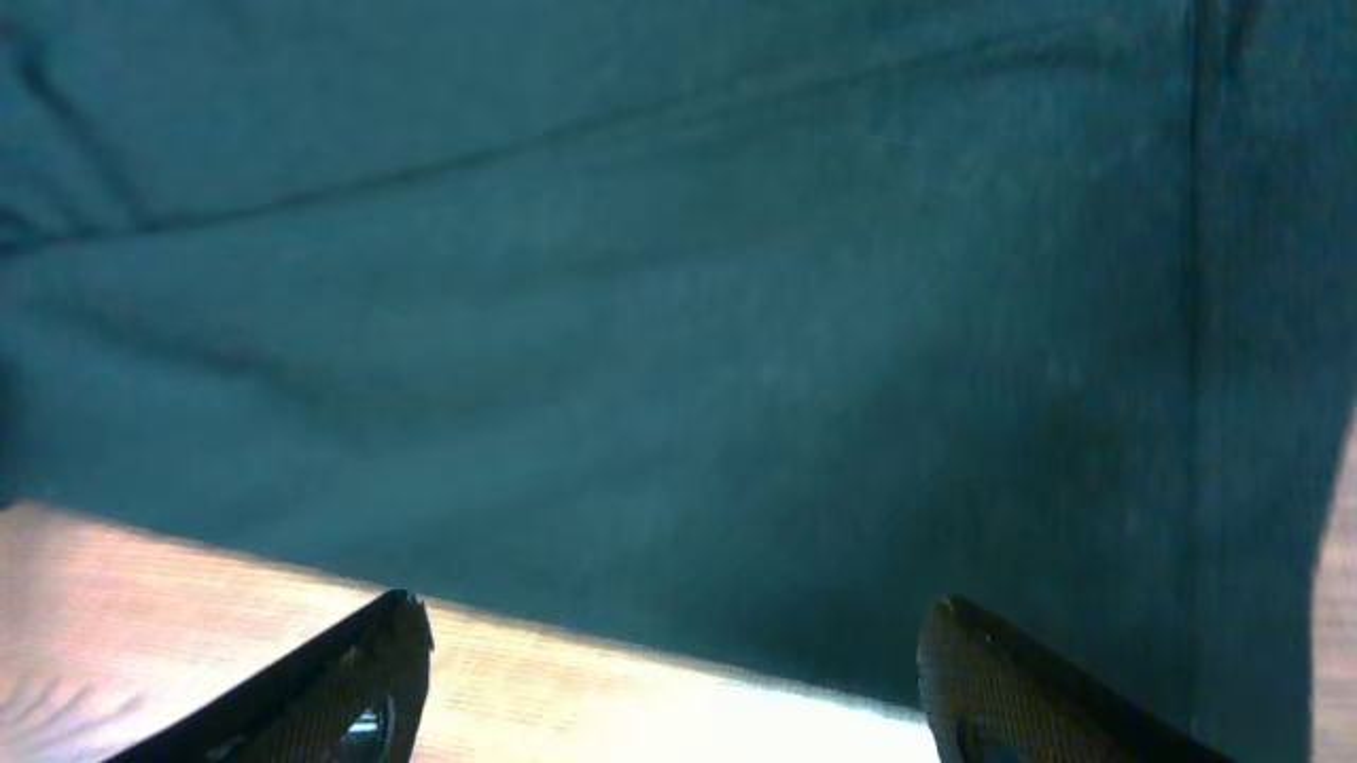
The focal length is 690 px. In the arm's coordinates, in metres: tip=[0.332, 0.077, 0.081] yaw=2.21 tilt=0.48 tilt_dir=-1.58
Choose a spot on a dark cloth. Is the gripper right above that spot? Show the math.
Dark cloth: at (694, 327)
Where the gripper would land: (810, 467)
Offset right in the picture ≈ -0.032 m
Offset up in the picture ≈ 0.035 m
Picture right, in the arm's axes = (cos(yaw), sin(yaw)) = (cos(2.21), sin(2.21)) = (-0.597, 0.803)
Picture up, in the arm's axes = (-sin(yaw), cos(yaw)) = (-0.803, -0.597)
Move = offset right × picture right + offset up × picture up = -0.032 × (-0.597, 0.803) + 0.035 × (-0.803, -0.597) = (-0.009, -0.047) m
Target = tip + move = (0.332, 0.077) + (-0.009, -0.047) = (0.323, 0.030) m
Length of the move = √((-0.009)² + (-0.047)²) = 0.048 m
Lined up (within 0.02 m)? 0.048 ≥ 0.02, so no
